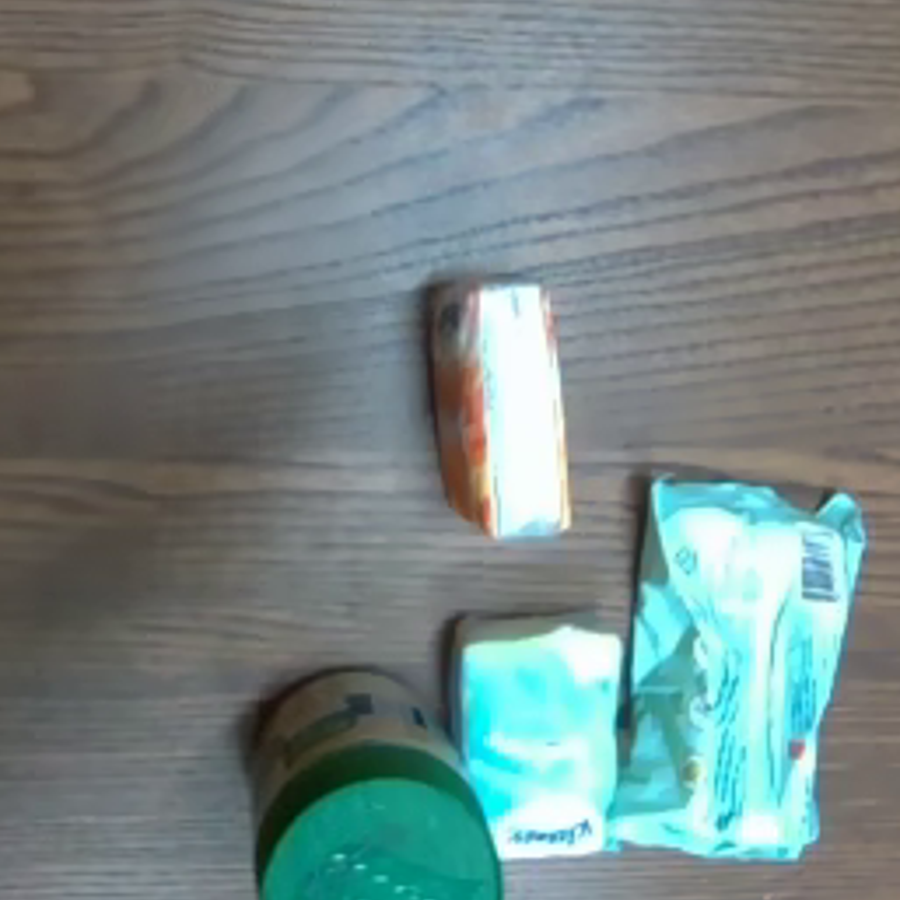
(1) width of the pale green printed packet at pixel (x=747, y=558)?
Solution: 0.064 m
(2) If I'm looking through this camera, how far away is the pale green printed packet at pixel (x=747, y=558)?
Solution: 0.371 m
(3) How far does the pale green printed packet at pixel (x=747, y=558) extend at its longest?
Solution: 0.118 m
